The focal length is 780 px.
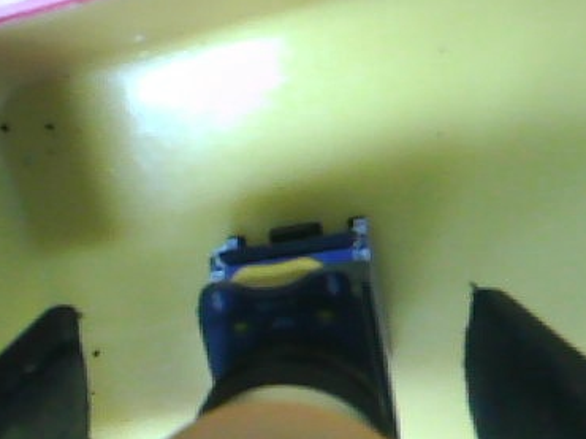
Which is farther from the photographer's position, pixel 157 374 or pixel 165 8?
pixel 157 374

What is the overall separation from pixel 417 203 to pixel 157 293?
0.058m

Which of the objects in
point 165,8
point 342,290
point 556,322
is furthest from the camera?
point 556,322

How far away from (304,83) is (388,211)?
0.031 metres

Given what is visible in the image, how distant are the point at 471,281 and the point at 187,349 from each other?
6.2 cm

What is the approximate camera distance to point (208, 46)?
15.0 centimetres

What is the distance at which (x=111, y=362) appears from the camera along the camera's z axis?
17.3 cm

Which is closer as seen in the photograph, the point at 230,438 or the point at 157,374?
the point at 230,438

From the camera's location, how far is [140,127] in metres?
0.156

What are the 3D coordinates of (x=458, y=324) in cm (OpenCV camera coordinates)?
(3.4, 2.1, 16.6)

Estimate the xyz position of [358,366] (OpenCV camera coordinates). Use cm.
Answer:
(1.0, 2.2, 12.3)

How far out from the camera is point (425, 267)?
0.534ft

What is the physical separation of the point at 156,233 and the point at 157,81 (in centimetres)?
3.2

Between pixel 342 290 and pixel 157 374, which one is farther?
pixel 157 374

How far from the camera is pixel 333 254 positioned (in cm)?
13.8

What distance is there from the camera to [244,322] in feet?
0.408

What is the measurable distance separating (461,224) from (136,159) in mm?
67

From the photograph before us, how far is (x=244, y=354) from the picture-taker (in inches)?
4.90

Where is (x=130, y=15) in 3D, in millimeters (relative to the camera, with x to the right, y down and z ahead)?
(-31, -38, 144)

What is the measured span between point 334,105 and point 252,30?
2.2 centimetres

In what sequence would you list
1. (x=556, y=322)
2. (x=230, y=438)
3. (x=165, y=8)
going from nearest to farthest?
(x=230, y=438)
(x=165, y=8)
(x=556, y=322)

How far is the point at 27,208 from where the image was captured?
0.530ft

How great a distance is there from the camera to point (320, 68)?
0.151m
